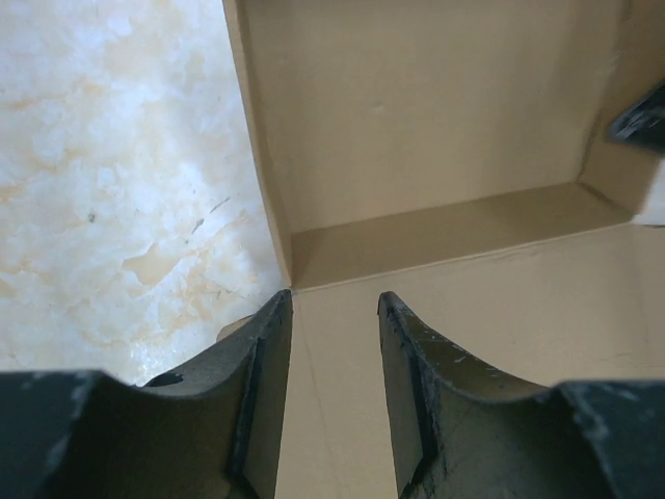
How far is the spot at (581, 72) from me, looking through this camera? Roughly is fine. Answer in a sentence.
Answer: Measured from the camera, the spot at (581, 72) is 12 in away.
How far is the flat panel near (519, 312) from where the picture was taken? Roughly is fine. Answer in a sentence.
Answer: The camera sees the flat panel near (519, 312) at a depth of 11 in.
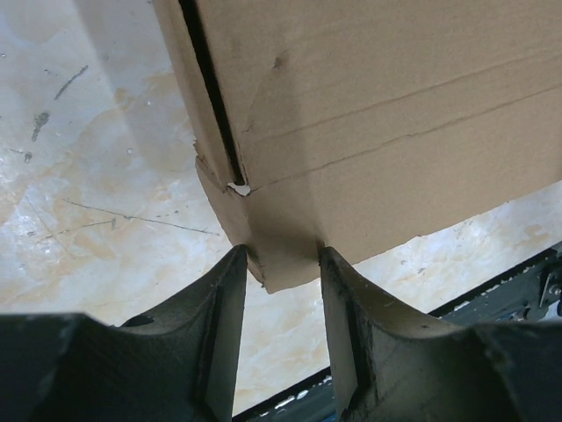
How far is the box near (395, 78) from me, looking through this camera? Roughly is fine. Answer in a sentence.
Answer: Measured from the camera, the box near (395, 78) is 5 in away.
How far is the spot at (519, 319) from where the picture was taken? Roughly is fine. Answer in a sentence.
Answer: The camera sees the spot at (519, 319) at a depth of 16 in.
